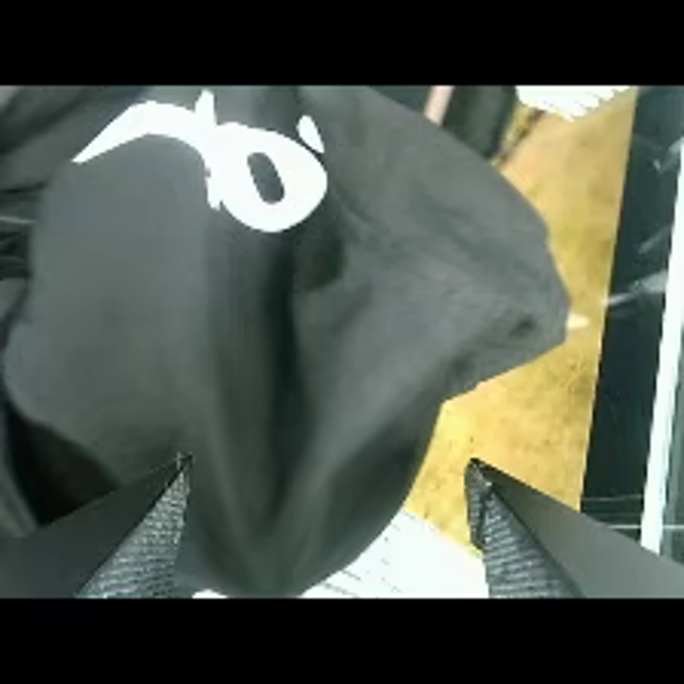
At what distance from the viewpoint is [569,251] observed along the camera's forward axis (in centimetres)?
44.2

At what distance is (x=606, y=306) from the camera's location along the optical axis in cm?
44.0

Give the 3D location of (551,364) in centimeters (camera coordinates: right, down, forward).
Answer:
(13.4, 0.6, 42.2)

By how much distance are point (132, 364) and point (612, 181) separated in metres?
0.32

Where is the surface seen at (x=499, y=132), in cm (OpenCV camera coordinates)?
(11.2, -13.7, 45.3)

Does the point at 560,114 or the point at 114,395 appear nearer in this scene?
the point at 114,395

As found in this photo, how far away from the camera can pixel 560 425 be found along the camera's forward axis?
0.41 m

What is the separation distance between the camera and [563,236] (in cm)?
44.4

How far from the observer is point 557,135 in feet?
1.51

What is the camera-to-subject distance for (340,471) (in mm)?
353

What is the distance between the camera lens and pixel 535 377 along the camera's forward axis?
1.372 ft

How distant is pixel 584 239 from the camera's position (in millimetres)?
447

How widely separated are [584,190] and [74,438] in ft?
1.09

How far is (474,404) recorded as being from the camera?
0.41 metres

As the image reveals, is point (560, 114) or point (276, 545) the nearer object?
point (276, 545)

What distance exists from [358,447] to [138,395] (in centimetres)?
10.8

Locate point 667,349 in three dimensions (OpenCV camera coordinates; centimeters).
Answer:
(21.0, -0.3, 44.3)

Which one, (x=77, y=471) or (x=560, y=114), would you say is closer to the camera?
(x=77, y=471)

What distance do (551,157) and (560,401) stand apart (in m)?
0.15

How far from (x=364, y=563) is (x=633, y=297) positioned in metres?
0.23
